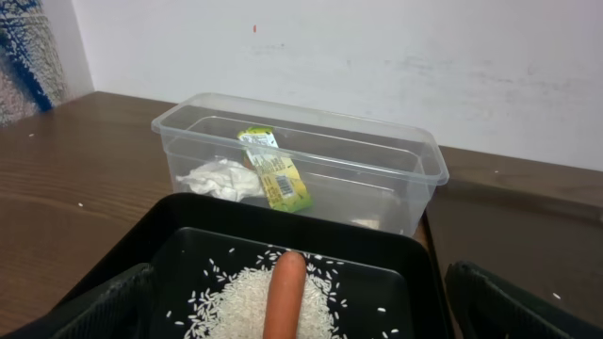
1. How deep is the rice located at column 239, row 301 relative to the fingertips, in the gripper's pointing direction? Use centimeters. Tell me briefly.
The rice located at column 239, row 301: 11.6 centimeters.
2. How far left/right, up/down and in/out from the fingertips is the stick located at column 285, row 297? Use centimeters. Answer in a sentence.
It needs 1.3 centimeters to the left, 12.5 centimeters down and 10.2 centimeters forward.
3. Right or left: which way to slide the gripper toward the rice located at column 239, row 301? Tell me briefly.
Should be left.
